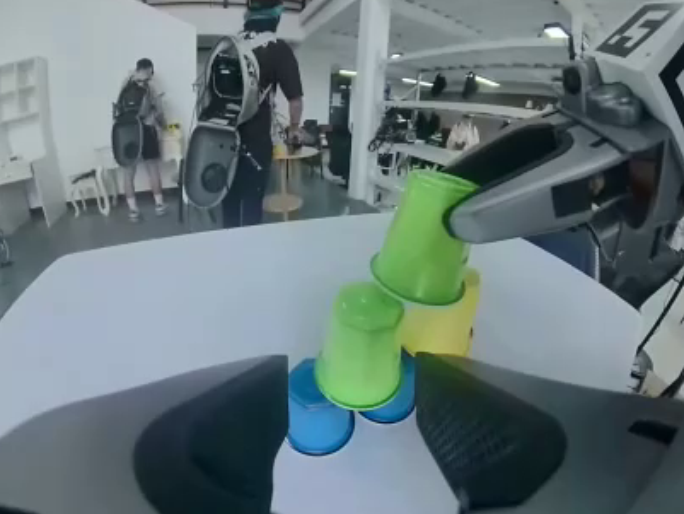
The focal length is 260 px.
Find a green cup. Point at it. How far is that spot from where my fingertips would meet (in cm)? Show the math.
Where the fingertips would meet: pixel (365, 345), depth ≈ 11.0 cm
Green cup: pixel (418, 265), depth ≈ 15.6 cm
Forward = object depth - fingertip depth = 15.6 - 11.0 = 4.6 cm
Right of the fingertips ≈ 3.6 cm
Down from the fingertips ≈ -2.9 cm
Straight-line distance = √(forward² + right² + down²) = √(4.6² + 3.6² + (-2.9)²) = 6.5 cm
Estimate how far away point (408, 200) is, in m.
0.161
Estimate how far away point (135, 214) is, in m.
2.289
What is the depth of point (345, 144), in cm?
399.9
